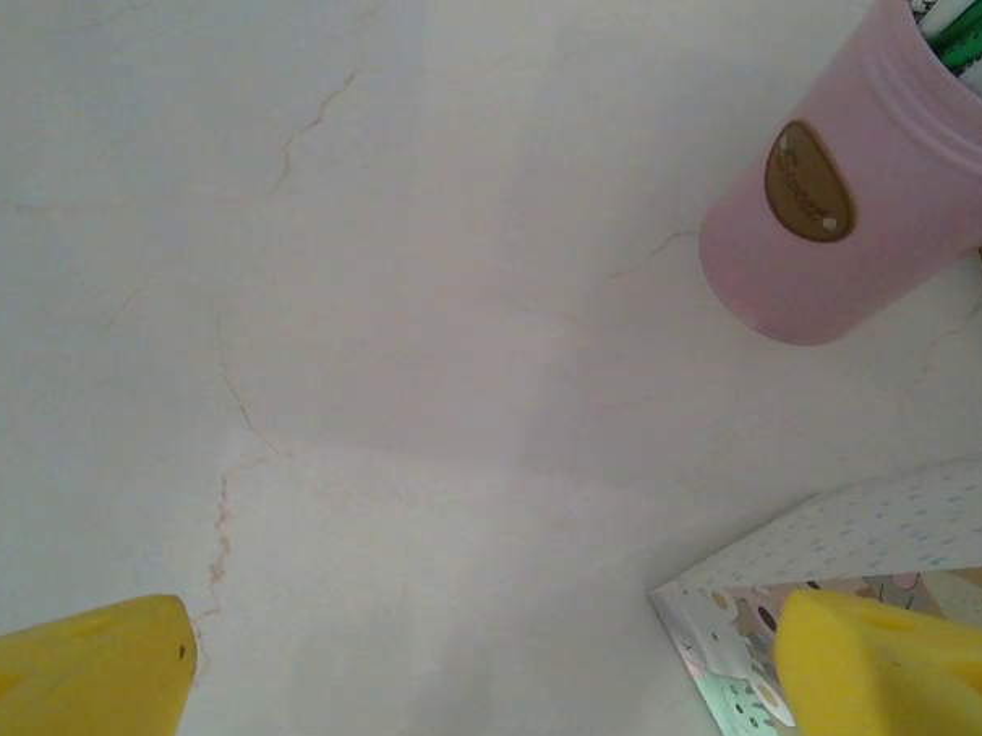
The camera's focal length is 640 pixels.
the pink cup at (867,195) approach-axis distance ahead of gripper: 7.6 inches
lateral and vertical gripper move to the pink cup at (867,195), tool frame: right: 6.1 inches, then up: 1.3 inches
